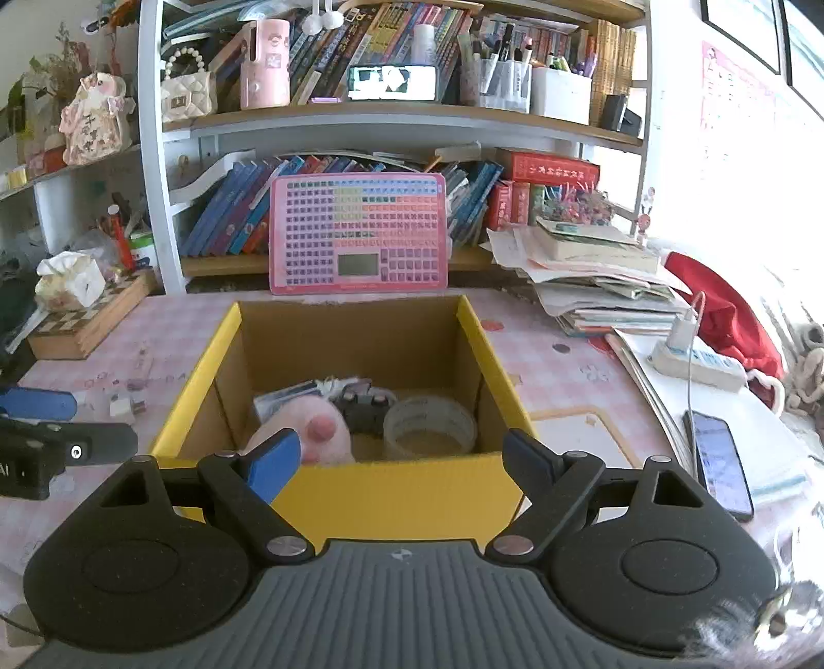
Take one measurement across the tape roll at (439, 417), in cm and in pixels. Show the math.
Actual span ≈ 8.0 cm
Edge pixels: (383, 430), (475, 422)
Span in pixels = √((475 − 383)² + (430 − 422)²) = 92 px
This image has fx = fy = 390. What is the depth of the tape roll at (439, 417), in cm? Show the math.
Distance = focal length × actual span / span in pixels = 390 × 8.0 / 92 = 33.9 cm
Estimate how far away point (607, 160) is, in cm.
81.8
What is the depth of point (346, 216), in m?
0.643
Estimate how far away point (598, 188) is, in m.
0.718
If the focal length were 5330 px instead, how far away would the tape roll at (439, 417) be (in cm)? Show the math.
Distance = focal length × actual span / span in pixels = 5330 × 8.0 / 92 = 463.5 cm
